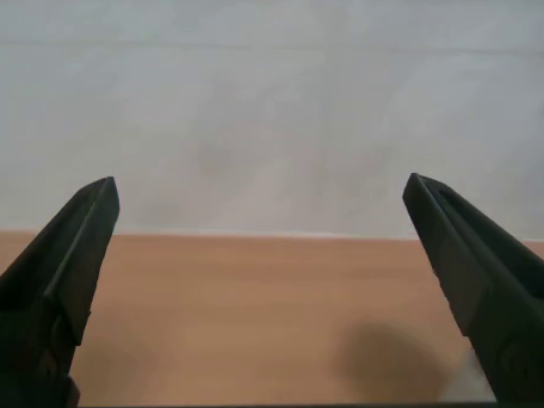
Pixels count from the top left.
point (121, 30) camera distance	0.623m
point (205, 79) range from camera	0.680m
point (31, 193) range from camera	0.761m
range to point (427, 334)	0.668m
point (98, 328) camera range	0.594m
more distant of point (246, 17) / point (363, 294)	Point (363, 294)
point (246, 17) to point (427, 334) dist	0.612m
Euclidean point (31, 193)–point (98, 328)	0.359m
